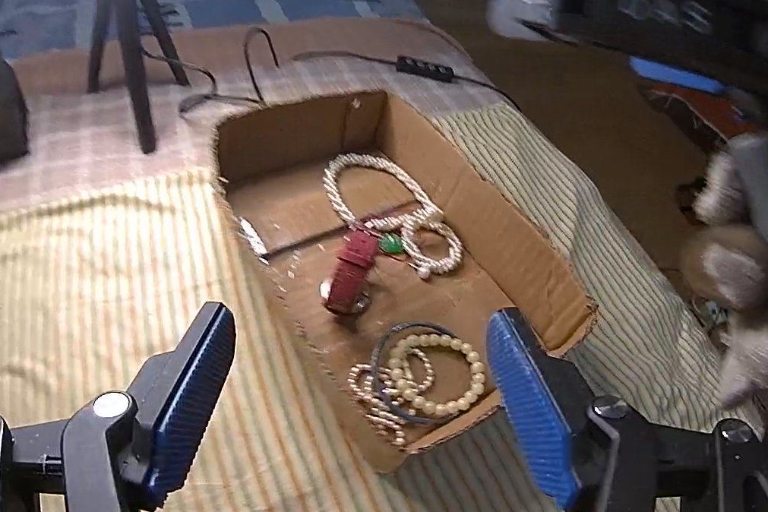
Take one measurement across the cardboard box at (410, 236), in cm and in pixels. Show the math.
Real size ~ 17.6 cm
Edge pixels: (283, 311), (494, 188)
Size in pixels = sqrt((494 - 283)**2 + (311 - 188)**2) = 244 px
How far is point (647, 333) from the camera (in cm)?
33.6
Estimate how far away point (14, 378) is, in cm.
22.2
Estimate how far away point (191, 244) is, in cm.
32.4
